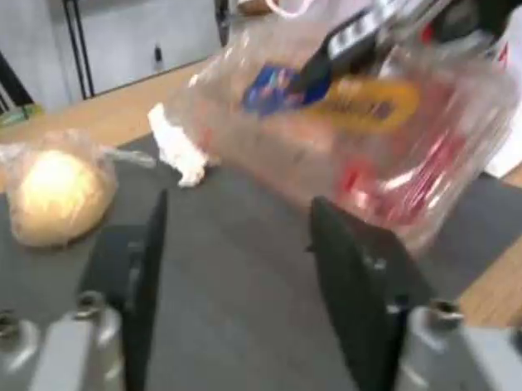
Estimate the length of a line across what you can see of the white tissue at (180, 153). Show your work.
Actual size ≈ 8.9 cm
Edge pixels: (150, 111), (200, 181)
Size in the image = √((200 - 150)² + (181 - 111)²) = 86 px
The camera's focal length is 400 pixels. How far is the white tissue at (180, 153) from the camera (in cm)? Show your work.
Depth = focal length × actual size / size in the image = 400 × 8.9 / 86 = 41.4 cm
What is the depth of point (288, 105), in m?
0.246
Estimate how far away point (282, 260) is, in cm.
29.8
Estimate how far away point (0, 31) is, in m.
2.711
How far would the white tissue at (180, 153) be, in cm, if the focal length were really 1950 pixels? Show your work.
Depth = focal length × actual size / size in the image = 1950 × 8.9 / 86 = 201.8 cm
